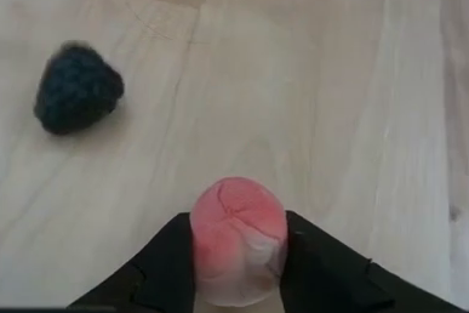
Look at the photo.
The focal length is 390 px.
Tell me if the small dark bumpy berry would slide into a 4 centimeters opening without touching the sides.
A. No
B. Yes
B. Yes
